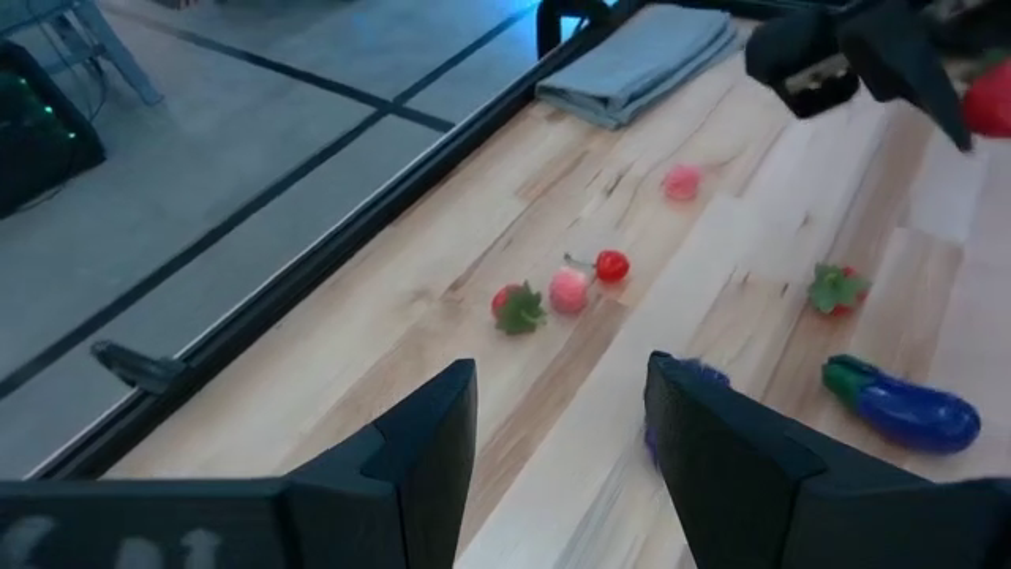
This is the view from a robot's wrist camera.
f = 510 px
If I push the eggplant @ 924,418 from its right side, will it move toward the centre or away from the centre of the photo?
=> Toward the centre.
Reading the image line by line, starting at the top like a page of text, which of the small strawberry @ 838,291 or the eggplant @ 924,418 comes later?
=> The eggplant.
Which way should the small strawberry @ 838,291 slide to reach the nearer side edge of the photo, right or left?
=> Right.
